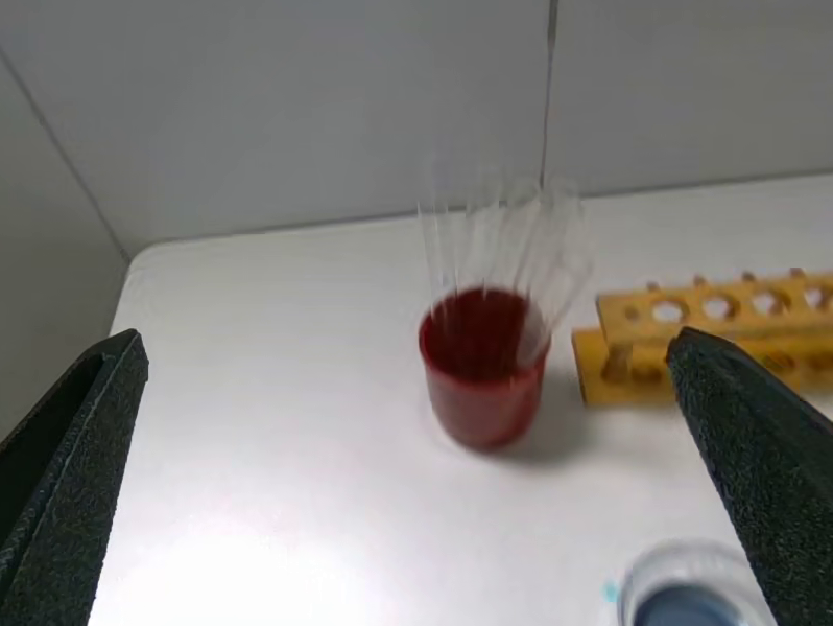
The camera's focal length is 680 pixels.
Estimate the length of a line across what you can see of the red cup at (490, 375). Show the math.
Real size ≈ 10.9 cm
Edges: (473, 289), (504, 444)
Size in the image = sqrt((504 - 473)^2 + (444 - 289)^2) = 158 px
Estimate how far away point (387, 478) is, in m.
0.487
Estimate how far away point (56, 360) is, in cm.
86.2
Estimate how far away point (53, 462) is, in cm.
9.0
